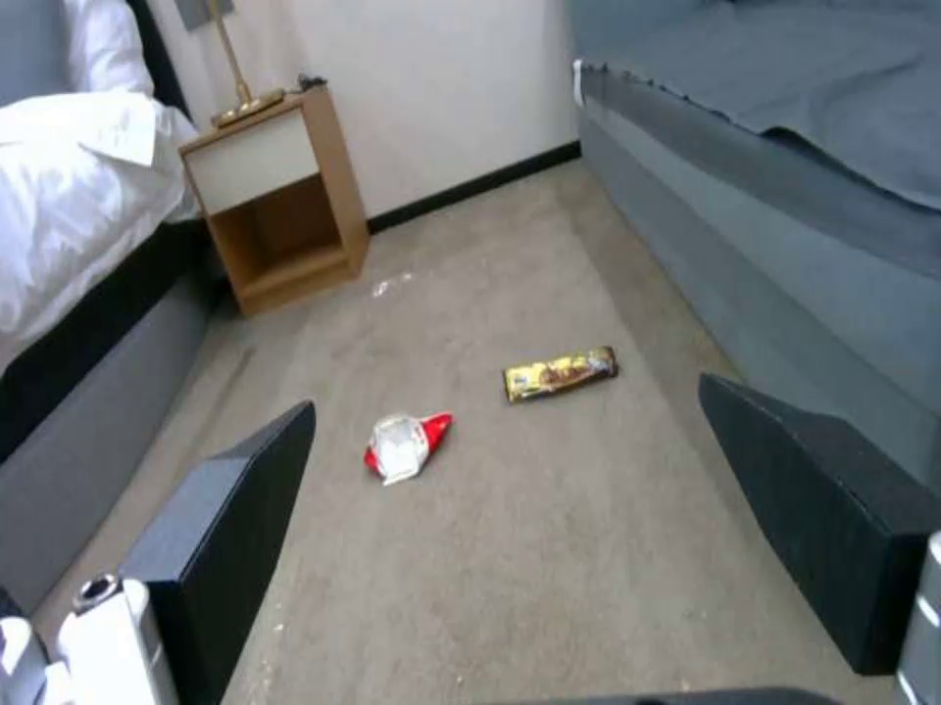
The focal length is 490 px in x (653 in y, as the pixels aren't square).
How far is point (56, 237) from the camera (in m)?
0.972
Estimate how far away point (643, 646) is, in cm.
51.3
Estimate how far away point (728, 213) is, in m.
0.631
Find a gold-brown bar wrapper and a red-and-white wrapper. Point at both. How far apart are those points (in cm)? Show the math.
Gold-brown bar wrapper: at (530, 380), depth ≈ 87.9 cm
Red-and-white wrapper: at (403, 442), depth ≈ 83.1 cm
Gap across the image ≈ 23.7 cm
Depth gap = 87.9 - 83.1 = 4.8 cm
Straight-line distance = √(gap across the image² + depth gap²) = √(23.7² + 4.8²) = 24.2 cm
